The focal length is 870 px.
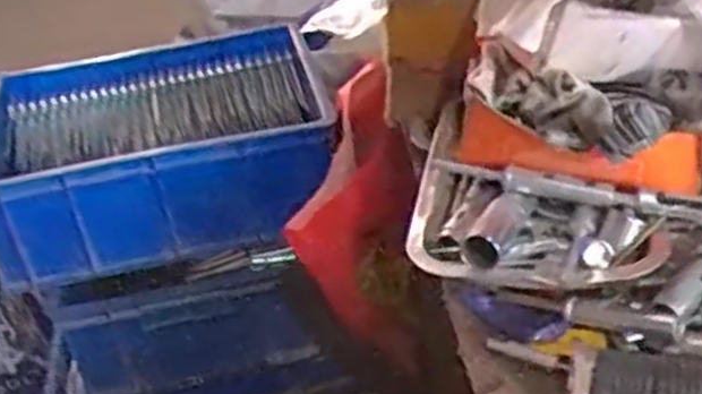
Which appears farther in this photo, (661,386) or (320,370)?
(320,370)

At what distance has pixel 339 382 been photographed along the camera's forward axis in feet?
3.455

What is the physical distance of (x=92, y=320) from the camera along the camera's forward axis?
99.6 centimetres

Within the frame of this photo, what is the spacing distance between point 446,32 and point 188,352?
502mm

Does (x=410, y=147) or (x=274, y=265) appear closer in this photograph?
(x=410, y=147)

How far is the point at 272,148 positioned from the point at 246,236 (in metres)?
0.122

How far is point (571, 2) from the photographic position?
0.592 metres

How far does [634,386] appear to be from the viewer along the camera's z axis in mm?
549

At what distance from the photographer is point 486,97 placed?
64.4cm

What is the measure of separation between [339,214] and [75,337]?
0.373 m

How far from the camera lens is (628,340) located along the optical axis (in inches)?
23.83

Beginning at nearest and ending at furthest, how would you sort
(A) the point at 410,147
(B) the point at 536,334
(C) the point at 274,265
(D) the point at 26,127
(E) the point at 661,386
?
(E) the point at 661,386 < (B) the point at 536,334 < (A) the point at 410,147 < (C) the point at 274,265 < (D) the point at 26,127

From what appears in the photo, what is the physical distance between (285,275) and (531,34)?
48.6 cm

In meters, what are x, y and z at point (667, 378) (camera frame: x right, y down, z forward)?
(0.200, 0.115, 0.550)

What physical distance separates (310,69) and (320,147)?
1.059ft

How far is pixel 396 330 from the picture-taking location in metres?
1.040

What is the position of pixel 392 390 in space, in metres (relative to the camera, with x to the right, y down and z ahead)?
(0.050, 0.234, 1.054)

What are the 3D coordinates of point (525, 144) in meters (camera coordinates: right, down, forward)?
(0.130, -0.039, 0.649)

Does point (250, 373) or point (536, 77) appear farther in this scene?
point (250, 373)

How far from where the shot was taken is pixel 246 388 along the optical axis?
41.88 inches

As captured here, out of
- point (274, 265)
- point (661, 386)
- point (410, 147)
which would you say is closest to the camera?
point (661, 386)

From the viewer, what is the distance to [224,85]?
45.35 inches

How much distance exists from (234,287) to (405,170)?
10.57 inches
